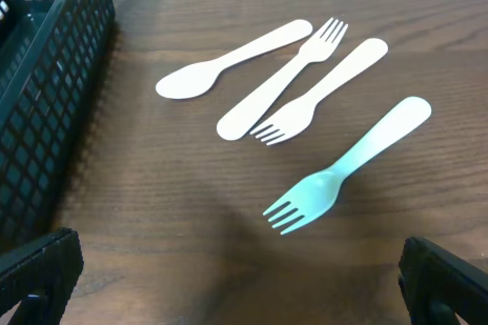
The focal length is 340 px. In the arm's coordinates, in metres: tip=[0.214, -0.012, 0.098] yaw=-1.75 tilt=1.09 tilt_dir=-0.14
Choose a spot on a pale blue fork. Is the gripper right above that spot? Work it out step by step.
Pale blue fork: at (309, 198)
Where the gripper would land: below the image
Offset right in the image ~ 0.039 m
Offset up in the image ~ 0.074 m
Image right, in the arm's axes = (cos(yaw), sin(yaw)) = (cos(-1.75), sin(-1.75)) = (-0.178, -0.984)
Image up, in the arm's axes = (-sin(yaw), cos(yaw)) = (0.984, -0.178)
Move = offset right * image right + offset up * image up = 0.039 * (-0.178, -0.984) + 0.074 * (0.984, -0.178) = (0.066, -0.052) m
New position = tip + move = (0.214, -0.012) + (0.066, -0.052) = (0.280, -0.064) m
Length of the move = sqrt(0.066**2 + (-0.052)**2) = 0.084 m
Lined up (within 0.02 m)? 0.084 >= 0.02, so no
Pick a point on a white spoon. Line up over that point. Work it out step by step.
White spoon: at (185, 83)
Where the gripper would land: below the image
Offset right in the image ~ -0.053 m
Offset up in the image ~ 0.181 m
Image right, in the arm's axes = (cos(yaw), sin(yaw)) = (cos(-1.75), sin(-1.75)) = (-0.178, -0.984)
Image up, in the arm's axes = (-sin(yaw), cos(yaw)) = (0.984, -0.178)
Move = offset right * image right + offset up * image up = -0.053 * (-0.178, -0.984) + 0.181 * (0.984, -0.178) = (0.188, 0.020) m
New position = tip + move = (0.214, -0.012) + (0.188, 0.020) = (0.402, 0.008) m
Length of the move = sqrt(0.188**2 + 0.020**2) = 0.189 m
Lined up before the move (within 0.02 m)? 0.189 >= 0.02, so no
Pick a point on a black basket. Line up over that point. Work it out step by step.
Black basket: at (11, 11)
Where the gripper would land: below the image
Offset right in the image ~ -0.234 m
Offset up in the image ~ 0.272 m
Image right, in the arm's axes = (cos(yaw), sin(yaw)) = (cos(-1.75), sin(-1.75)) = (-0.178, -0.984)
Image up, in the arm's axes = (-sin(yaw), cos(yaw)) = (0.984, -0.178)
Move = offset right * image right + offset up * image up = -0.234 * (-0.178, -0.984) + 0.272 * (0.984, -0.178) = (0.309, 0.182) m
New position = tip + move = (0.214, -0.012) + (0.309, 0.182) = (0.523, 0.170) m
Length of the move = sqrt(0.309**2 + 0.182**2) = 0.359 m
Lined up before the move (within 0.02 m)? 0.359 >= 0.02, so no
